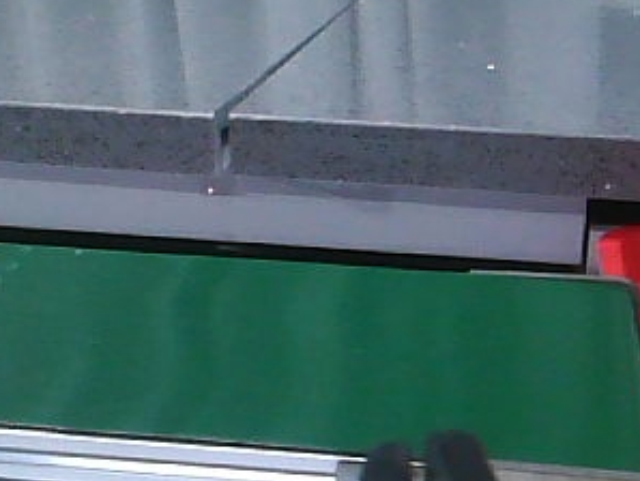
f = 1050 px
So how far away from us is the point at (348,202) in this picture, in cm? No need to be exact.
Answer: Approximately 65cm.
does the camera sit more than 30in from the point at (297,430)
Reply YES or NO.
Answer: NO.
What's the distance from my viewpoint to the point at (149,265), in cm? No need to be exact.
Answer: Approximately 50cm.
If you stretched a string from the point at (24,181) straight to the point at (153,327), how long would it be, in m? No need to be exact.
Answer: Approximately 0.29m.
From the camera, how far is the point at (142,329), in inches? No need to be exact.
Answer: Approximately 17in.
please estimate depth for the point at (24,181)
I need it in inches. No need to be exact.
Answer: Approximately 27in.
